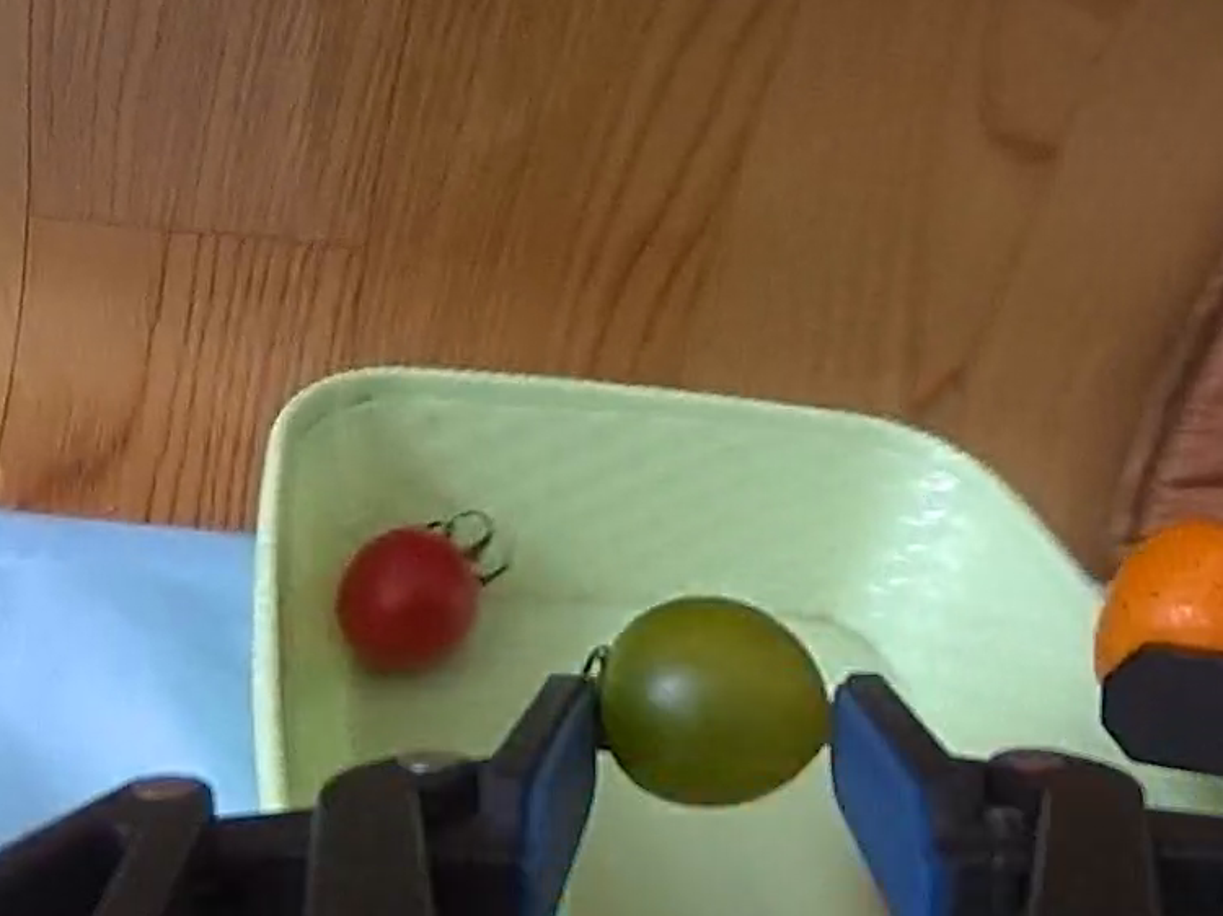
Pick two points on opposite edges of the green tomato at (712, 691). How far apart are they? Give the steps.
Real span ≈ 2.6 cm
Edge pixels: (700, 596), (727, 806)
Span in pixels = √((727 − 700)² + (806 − 596)²) = 212 px
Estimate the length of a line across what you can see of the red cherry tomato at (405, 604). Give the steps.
Real span ≈ 3.1 cm
Edge pixels: (392, 676), (420, 529)
Span in pixels = √((420 − 392)² + (676 − 529)²) = 150 px
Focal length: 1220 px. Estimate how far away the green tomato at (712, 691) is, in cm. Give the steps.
Depth = focal length × real span / span in pixels = 1220 × 2.6 / 212 = 15.0 cm
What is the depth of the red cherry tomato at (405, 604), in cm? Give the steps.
Depth = focal length × real span / span in pixels = 1220 × 3.1 / 150 = 25.2 cm
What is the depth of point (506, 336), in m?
0.316
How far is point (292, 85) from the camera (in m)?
0.260
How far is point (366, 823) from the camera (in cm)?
9.1
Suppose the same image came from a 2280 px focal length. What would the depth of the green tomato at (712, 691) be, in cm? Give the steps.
Depth = focal length × real span / span in pixels = 2280 × 2.6 / 212 = 28.0 cm
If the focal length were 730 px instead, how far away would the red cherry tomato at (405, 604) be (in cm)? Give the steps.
Depth = focal length × real span / span in pixels = 730 × 3.1 / 150 = 15.1 cm
